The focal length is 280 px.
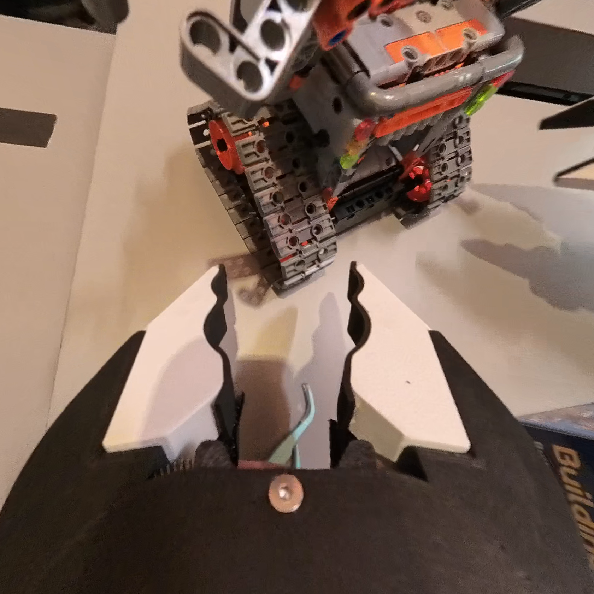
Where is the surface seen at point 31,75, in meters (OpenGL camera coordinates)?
(-0.325, 0.272, -0.336)

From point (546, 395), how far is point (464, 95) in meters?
0.21

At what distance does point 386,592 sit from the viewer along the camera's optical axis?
0.04 m

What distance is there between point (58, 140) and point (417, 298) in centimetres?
42.7

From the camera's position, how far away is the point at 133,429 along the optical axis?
62 millimetres

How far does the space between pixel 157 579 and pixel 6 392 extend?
1.105ft

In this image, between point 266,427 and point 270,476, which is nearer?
point 270,476

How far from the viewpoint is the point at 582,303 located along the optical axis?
0.24m

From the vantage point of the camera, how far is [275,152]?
129 mm

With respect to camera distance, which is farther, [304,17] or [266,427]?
[266,427]

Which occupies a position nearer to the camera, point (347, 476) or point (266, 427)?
point (347, 476)

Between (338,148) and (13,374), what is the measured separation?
34.8 cm

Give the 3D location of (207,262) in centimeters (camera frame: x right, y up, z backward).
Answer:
(-6.0, 2.3, -19.0)

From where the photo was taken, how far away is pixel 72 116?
335mm

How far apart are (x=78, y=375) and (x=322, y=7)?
0.20 m

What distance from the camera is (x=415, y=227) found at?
0.23 metres

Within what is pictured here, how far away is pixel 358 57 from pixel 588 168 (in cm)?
13.5

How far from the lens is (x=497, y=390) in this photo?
0.21 m

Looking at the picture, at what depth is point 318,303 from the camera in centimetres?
19.8

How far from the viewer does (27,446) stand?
25.2cm

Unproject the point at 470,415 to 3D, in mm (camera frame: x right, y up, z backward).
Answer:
(40, -27, -67)
